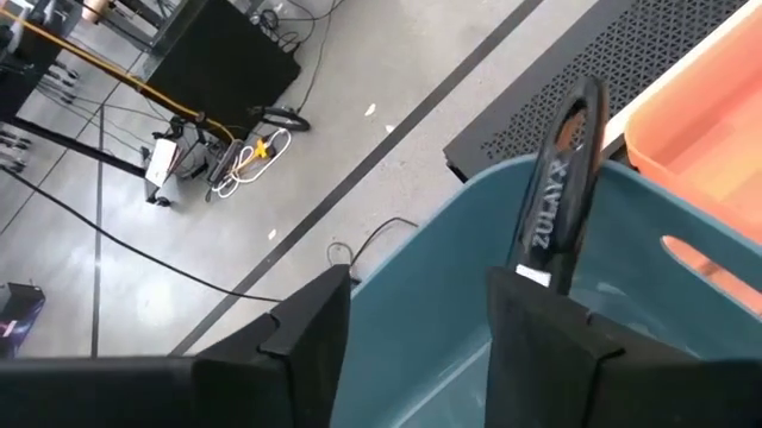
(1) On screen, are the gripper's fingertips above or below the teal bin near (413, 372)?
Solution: Above
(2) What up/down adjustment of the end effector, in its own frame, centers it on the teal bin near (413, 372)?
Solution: 5 inches down
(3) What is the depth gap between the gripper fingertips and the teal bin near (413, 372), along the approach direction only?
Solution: Approx. 4 inches
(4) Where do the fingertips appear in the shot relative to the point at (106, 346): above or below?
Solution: Above
